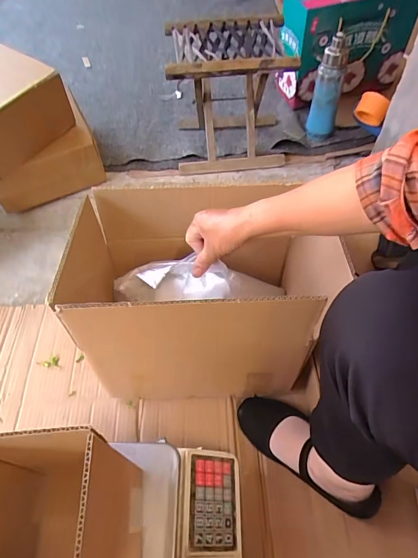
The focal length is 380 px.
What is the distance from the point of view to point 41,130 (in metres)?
0.84

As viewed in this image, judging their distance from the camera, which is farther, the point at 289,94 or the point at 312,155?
the point at 289,94

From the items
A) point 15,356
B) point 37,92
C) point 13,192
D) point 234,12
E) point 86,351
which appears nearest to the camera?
point 86,351

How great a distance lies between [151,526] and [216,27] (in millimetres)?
990

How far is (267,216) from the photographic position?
446 millimetres

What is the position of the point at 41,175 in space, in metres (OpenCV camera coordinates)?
(-0.398, -0.246, 0.893)

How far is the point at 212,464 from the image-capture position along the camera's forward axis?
0.56m

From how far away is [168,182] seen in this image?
3.261 feet

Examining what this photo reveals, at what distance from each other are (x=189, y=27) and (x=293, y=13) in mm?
278

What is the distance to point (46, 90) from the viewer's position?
2.639ft

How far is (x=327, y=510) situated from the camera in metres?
0.56

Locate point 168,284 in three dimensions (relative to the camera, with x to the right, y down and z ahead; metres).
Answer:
(-0.063, 0.009, 0.586)

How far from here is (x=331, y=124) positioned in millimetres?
1000

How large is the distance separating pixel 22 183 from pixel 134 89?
557mm

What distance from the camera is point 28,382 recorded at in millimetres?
683

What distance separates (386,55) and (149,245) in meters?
0.89

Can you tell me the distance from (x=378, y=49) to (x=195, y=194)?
807 millimetres

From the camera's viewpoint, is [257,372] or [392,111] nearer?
[257,372]

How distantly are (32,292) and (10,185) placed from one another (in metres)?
0.25

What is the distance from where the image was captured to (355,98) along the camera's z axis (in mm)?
1125

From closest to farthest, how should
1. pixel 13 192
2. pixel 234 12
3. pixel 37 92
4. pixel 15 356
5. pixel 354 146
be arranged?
pixel 15 356 < pixel 37 92 < pixel 13 192 < pixel 354 146 < pixel 234 12

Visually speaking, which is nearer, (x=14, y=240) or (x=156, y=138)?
(x=14, y=240)

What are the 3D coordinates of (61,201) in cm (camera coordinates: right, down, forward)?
(-38.2, -20.0, 96.9)
